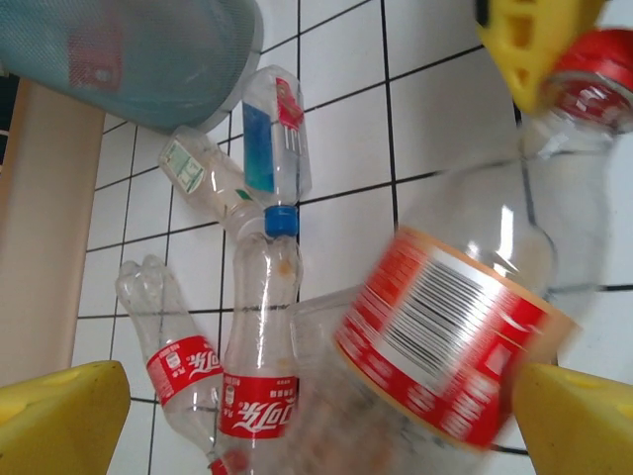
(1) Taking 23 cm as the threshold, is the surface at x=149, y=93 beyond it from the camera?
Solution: Yes
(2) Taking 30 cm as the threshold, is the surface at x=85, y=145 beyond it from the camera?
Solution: Yes
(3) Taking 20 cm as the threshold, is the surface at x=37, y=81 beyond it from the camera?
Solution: Yes
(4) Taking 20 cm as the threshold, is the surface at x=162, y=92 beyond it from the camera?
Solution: Yes
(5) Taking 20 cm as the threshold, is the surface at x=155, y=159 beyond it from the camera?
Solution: Yes
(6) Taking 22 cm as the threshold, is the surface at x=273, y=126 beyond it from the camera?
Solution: Yes
